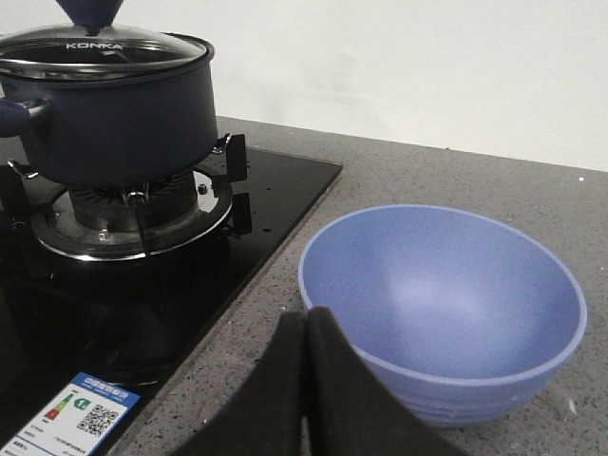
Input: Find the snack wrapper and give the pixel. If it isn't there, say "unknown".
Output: unknown
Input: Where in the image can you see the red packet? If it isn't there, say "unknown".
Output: unknown
Input: Distance from camera to the point at (240,319): does it exceed 16 centimetres? Reply YES or NO.
Output: YES.
Input: Can you tell if the point at (526,380) is more than 14 centimetres away from the camera? Reply YES or NO.
Output: YES.
Input: At which pixel can you see a lighter blue bowl, and how far away, in centimetres? If it isn't there, say "unknown".
Output: (441,303), 31.7 centimetres
